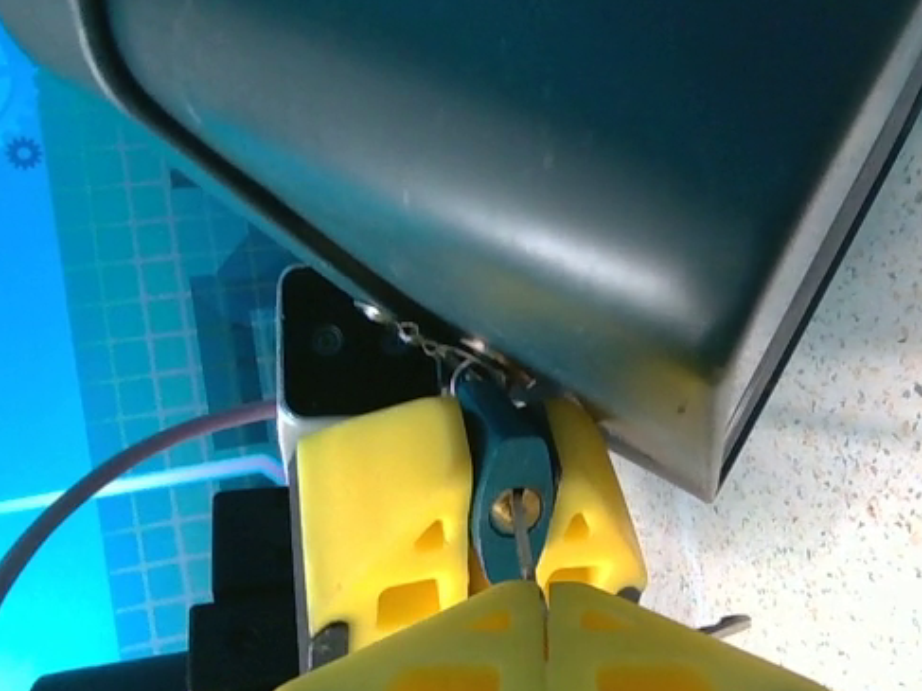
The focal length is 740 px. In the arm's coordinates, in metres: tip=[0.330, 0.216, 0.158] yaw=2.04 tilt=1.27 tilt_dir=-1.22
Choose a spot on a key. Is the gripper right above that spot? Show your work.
Key: at (525, 546)
Spot straight below the gripper: right of the picture
Gap right in the picture ≈ -0.023 m
Gap up in the picture ≈ -0.005 m
Picture right, in the arm's axes = (cos(yaw), sin(yaw)) = (cos(2.04), sin(2.04)) = (-0.452, 0.892)
Picture up, in the arm's axes = (-sin(yaw), cos(yaw)) = (-0.892, -0.452)
Move = gap right × picture right + gap up × picture up = -0.023 × (-0.452, 0.892) + (-0.005) × (-0.892, -0.452) = (0.015, -0.018) m
Goal = tip + move = (0.330, 0.216) + (0.015, -0.018) = (0.345, 0.198) m
Length of the move = √(0.015² + (-0.018)²) = 0.023 m
Lined up (within 0.02 m)? 0.023 ≥ 0.02, so no
